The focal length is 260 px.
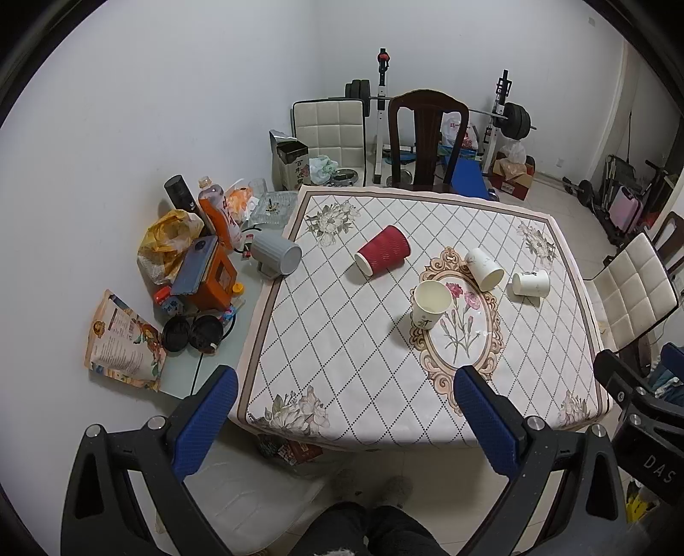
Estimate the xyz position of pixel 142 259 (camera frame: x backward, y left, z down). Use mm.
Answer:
(-471, 462, -71)

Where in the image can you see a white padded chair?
[629,295]

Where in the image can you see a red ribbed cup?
[384, 252]

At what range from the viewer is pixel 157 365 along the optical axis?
0.480m

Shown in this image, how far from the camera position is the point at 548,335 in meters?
0.490

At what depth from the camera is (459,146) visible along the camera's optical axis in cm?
116.9

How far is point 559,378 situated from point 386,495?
2.687 ft

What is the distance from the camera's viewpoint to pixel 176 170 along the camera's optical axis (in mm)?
551

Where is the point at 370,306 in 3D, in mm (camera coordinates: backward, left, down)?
(-571, -57, 35)

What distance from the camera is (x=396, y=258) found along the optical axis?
58.7 cm

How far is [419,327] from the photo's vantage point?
1.750ft

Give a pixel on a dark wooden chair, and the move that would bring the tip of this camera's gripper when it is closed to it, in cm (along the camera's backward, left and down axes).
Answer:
[423, 137], offset (-101.9, -41.3, -82.4)

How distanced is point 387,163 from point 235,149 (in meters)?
1.796

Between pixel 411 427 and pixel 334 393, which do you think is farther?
pixel 334 393

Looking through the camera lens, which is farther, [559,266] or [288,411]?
[559,266]

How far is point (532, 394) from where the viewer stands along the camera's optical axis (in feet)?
1.386

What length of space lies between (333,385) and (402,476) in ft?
2.582

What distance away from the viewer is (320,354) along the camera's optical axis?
517 mm

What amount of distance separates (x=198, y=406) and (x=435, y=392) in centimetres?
46.8

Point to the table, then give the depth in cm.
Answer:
(351, 385), 47.8 cm

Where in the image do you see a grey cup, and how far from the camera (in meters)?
(277, 255), 0.575 meters
